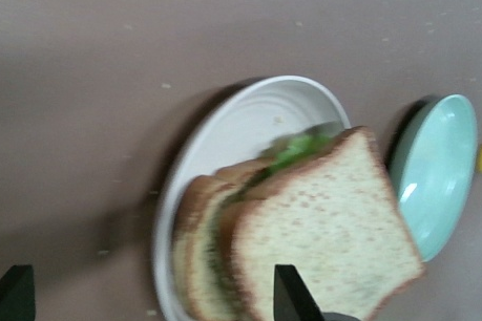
### How far do I need to slide sideways to line up with the plate near <278, 107>?
Options: left: 8 centimeters | right: 8 centimeters
right: 8 centimeters

### fingertips—the toasted slice near <328, 219> distance?
Options: 8 centimeters | 15 centimeters
15 centimeters

### Homework: given the wrist camera view, must the robot's hand move up or down to point directly at the plate near <278, 107>?
Options: up | down
up

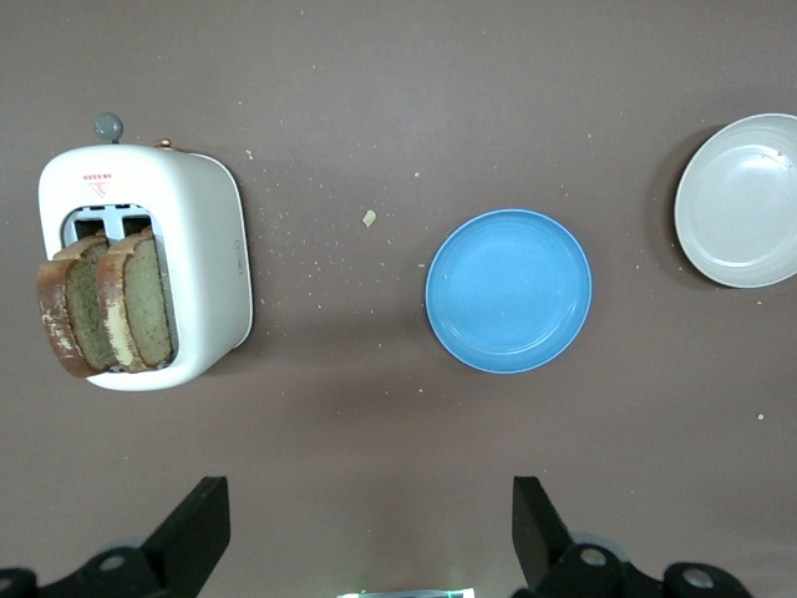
### How far do I need to slide sideways to line up with the toaster near <115, 187>?
Options: left: 23 centimeters | right: 23 centimeters
left: 23 centimeters

### fingertips—the bread slice near <65, 280> distance?
Options: 54 centimeters | 32 centimeters
32 centimeters

### Homework: given the wrist camera view, must the robot's hand move up or down to point directly at the toaster near <115, 187>?
Options: up | down
up

